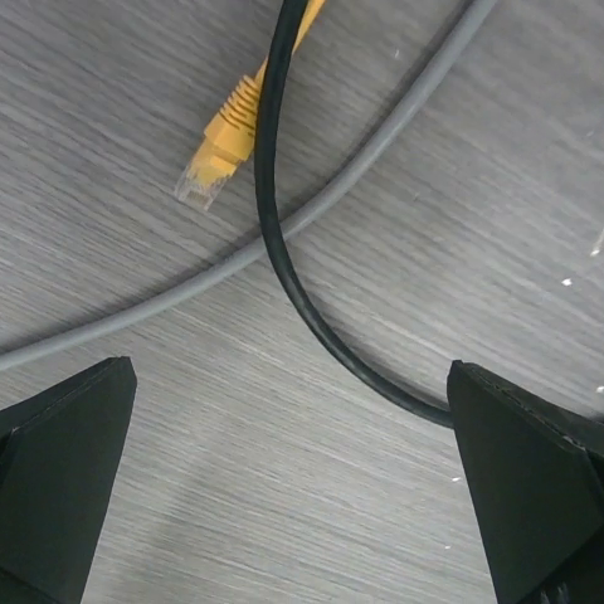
How far does the hand need to go straight ahead to be even with the yellow plug at (227, 147)? No need to be exact. Write numbers in words.
Sixty millimetres
On which side, left or right, of the fingers is the yellow plug at (227, 147)?
Left
